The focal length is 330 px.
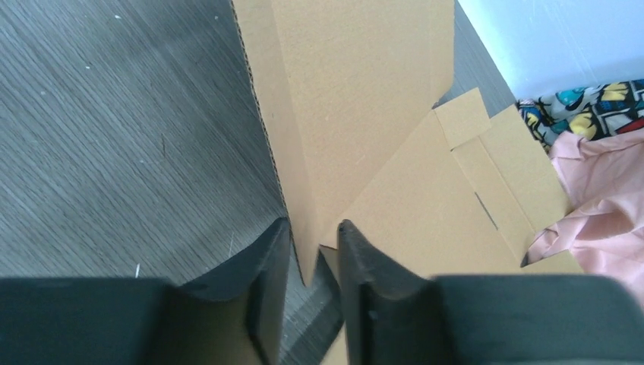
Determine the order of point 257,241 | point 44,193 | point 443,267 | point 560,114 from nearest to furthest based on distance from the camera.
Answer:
point 257,241, point 44,193, point 443,267, point 560,114

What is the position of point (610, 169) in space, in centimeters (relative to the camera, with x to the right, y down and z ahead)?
(37.7, -2.2, 41.9)

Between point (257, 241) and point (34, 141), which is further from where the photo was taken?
point (34, 141)

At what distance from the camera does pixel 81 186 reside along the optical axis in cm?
19.1

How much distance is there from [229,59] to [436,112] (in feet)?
0.733

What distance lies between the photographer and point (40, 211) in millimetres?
178

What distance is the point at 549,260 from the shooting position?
0.418 meters

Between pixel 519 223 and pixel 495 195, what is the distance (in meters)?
0.059

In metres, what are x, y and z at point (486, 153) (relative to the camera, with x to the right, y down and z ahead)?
(0.204, -0.041, 0.397)

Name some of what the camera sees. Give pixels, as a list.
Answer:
- paper box [357, 99]

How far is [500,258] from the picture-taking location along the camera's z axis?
0.396 meters

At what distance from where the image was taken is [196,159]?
0.231 meters

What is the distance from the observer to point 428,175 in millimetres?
332

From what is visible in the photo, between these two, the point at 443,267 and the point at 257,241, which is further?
the point at 443,267

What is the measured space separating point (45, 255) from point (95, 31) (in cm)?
14.5

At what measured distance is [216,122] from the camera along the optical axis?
0.246 m

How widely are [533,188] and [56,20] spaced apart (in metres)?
0.518

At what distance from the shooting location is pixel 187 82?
0.790 feet
